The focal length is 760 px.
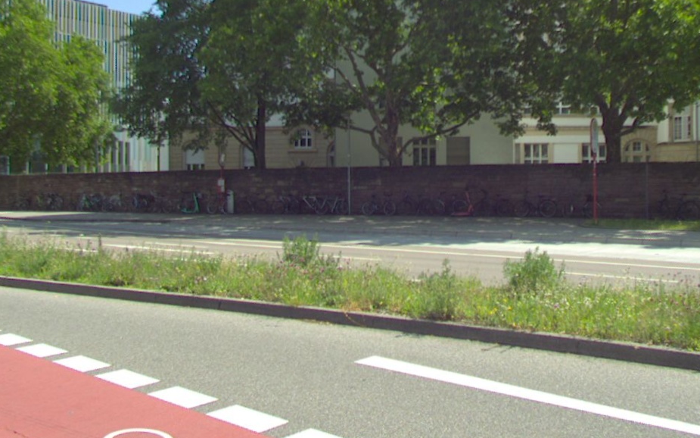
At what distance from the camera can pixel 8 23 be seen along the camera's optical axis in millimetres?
53628

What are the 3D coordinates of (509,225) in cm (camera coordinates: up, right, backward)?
(-22, 578, -2719)

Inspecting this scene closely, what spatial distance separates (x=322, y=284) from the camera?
29.8 feet

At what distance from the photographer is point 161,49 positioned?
35.3 m

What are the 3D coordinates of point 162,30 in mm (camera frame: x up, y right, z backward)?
(8921, -9127, -36582)

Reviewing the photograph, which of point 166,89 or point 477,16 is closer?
point 477,16

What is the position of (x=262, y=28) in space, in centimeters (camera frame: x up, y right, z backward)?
(827, -391, -3338)

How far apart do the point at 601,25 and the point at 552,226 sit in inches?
291

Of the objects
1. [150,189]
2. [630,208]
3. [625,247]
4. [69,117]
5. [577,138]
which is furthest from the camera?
[577,138]

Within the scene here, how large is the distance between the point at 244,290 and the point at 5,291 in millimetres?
3853

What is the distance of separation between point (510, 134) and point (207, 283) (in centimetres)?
3161

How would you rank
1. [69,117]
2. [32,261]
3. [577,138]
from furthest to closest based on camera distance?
1. [577,138]
2. [69,117]
3. [32,261]

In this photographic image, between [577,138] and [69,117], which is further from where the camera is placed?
[577,138]

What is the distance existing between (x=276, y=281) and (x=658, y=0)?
18.2 metres

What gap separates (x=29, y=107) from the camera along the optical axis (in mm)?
51086

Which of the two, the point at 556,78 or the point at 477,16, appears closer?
the point at 477,16

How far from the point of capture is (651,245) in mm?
19402

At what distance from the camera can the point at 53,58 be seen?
5041cm

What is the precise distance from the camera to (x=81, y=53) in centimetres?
5800

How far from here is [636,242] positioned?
64.7ft

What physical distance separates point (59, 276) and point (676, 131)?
53.7 m

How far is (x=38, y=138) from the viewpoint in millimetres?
61852

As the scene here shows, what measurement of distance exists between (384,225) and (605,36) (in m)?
10.4
